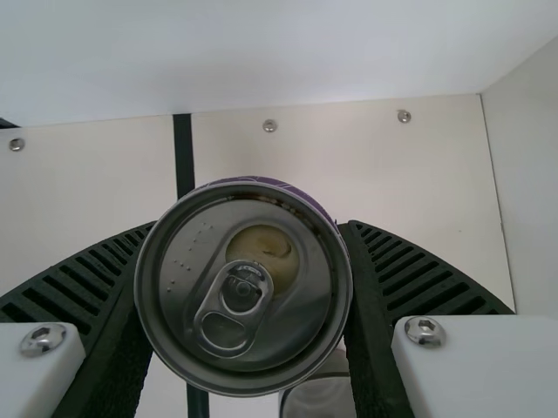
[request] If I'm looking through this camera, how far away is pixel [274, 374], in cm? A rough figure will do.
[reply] Approximately 8 cm.
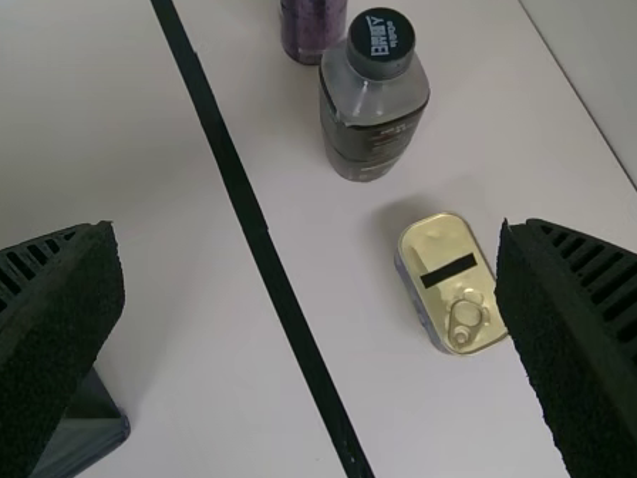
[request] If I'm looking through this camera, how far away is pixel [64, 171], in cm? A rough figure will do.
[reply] Approximately 47 cm.
